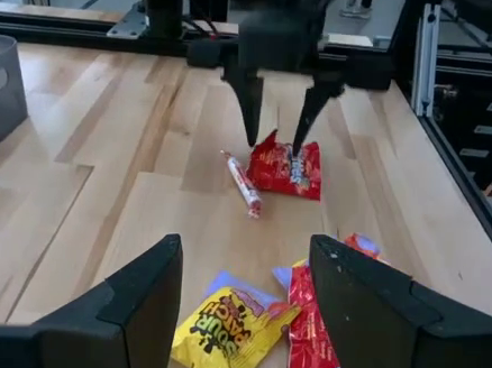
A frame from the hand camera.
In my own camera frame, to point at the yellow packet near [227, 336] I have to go down.
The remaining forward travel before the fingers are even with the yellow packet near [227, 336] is 75 mm.
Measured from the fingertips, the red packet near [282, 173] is 241 mm away.
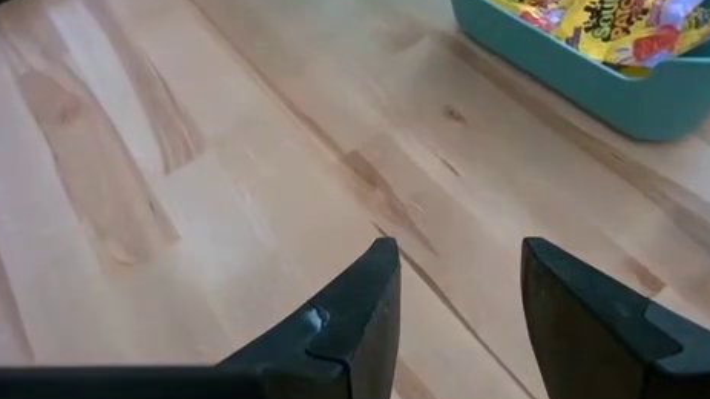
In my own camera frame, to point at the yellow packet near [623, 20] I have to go up.
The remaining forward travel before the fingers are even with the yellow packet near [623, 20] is 215 mm.
